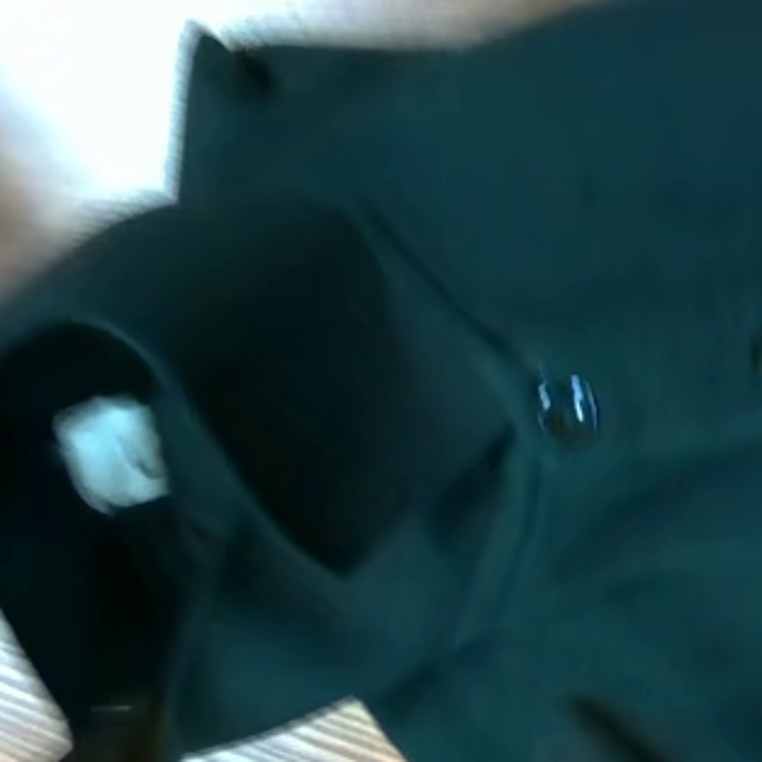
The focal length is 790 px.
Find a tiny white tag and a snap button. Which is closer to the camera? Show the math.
Tiny white tag: pixel (108, 439), depth ≈ 26.4 cm
Snap button: pixel (568, 402), depth ≈ 20.6 cm
Comparison: 20.6 < 26.4
Closer to the camera: snap button
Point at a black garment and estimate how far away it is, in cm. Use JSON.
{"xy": [531, 320], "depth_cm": 20.5}
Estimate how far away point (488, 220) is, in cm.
20.5
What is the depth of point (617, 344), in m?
0.200
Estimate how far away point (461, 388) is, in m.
0.214
